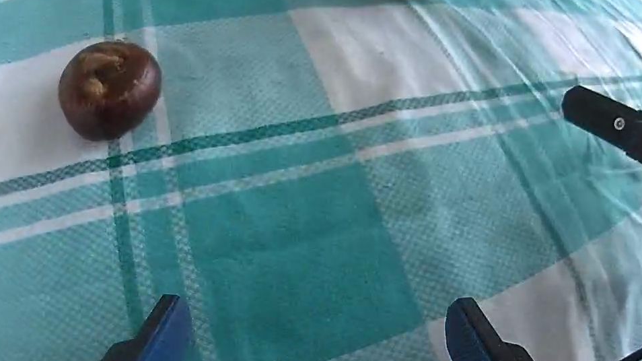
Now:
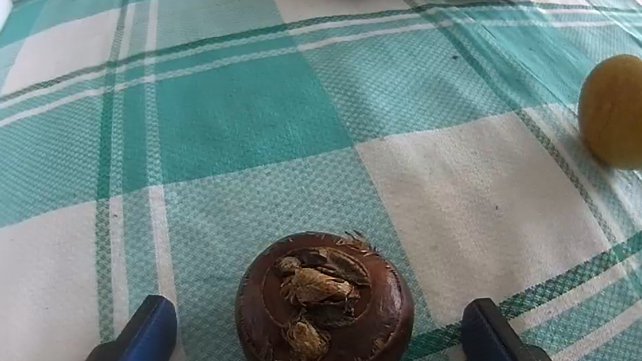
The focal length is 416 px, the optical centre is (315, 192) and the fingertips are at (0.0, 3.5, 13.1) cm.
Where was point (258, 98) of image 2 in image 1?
out of view
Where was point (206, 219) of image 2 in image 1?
[184, 46]
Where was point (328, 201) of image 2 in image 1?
[267, 39]
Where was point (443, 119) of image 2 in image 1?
[351, 2]
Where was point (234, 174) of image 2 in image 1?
[204, 22]
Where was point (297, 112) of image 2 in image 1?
out of view
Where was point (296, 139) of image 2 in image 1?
[247, 4]
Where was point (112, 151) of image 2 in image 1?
[114, 9]
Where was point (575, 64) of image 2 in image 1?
out of view
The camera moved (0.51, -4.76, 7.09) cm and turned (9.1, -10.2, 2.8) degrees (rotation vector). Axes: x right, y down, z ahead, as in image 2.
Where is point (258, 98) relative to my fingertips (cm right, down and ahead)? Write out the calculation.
In image 1: out of view, so can't triangulate
Depth ≈ 17.7 cm
Right of the camera = (x - centre x) × depth / focal length = (258 - 315) × 17.7 / 416 = -2.4 cm
Down from the camera = (y - centre y) × depth / focal length = (98 - 192) × 17.7 / 416 = -4.0 cm
From the fingertips = (right, down, depth) - fingertips = (-2.4, -4.0, 17.7) - (0.0, 3.5, 13.1) = (-2.4, -7.5, 4.6) cm
Between the fingers? no
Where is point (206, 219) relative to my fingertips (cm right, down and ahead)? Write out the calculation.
In image 1: (184, 46)
Lens distortion: too large to triangulate
Depth ≈ 13.8 cm
Right of the camera = (x - centre x) × depth / focal length = (206 - 315) × 13.8 / 416 = -3.6 cm
Down from the camera = (y - centre y) × depth / focal length = (219 - 192) × 13.8 / 416 = 0.9 cm
From the fingertips = (right, down, depth) - fingertips = (-3.6, 0.9, 13.8) - (0.0, 3.5, 13.1) = (-3.6, -2.6, 0.7) cm
Between the fingers? no
